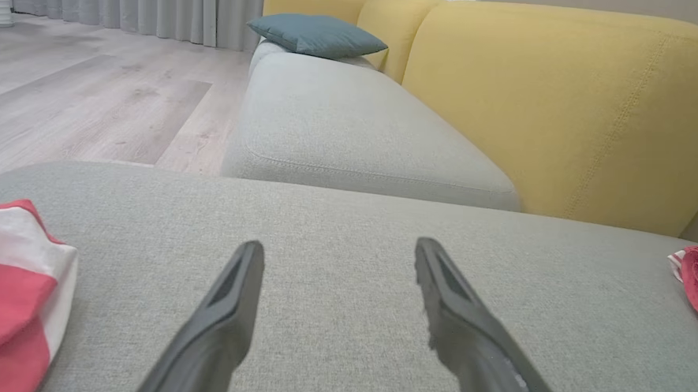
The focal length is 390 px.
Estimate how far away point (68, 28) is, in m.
2.877
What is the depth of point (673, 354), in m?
0.307
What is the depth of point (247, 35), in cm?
343.9
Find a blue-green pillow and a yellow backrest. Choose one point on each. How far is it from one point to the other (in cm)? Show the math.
Blue-green pillow: at (321, 36), depth: about 161.2 cm
Yellow backrest: at (601, 99), depth: about 64.2 cm
Offset across the image: about 76.0 cm
Depth offset = 161.2 - 64.2 = 97.0 cm
Straight-line distance = sqrt(offset across the image^2 + depth offset^2) = sqrt(76.0^2 + 97.0^2) = 123.2 cm
